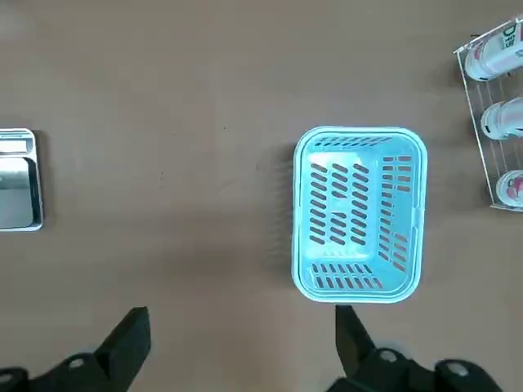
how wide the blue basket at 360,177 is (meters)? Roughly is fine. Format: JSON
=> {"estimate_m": 0.20}
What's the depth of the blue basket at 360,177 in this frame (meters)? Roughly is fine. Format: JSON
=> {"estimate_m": 0.63}
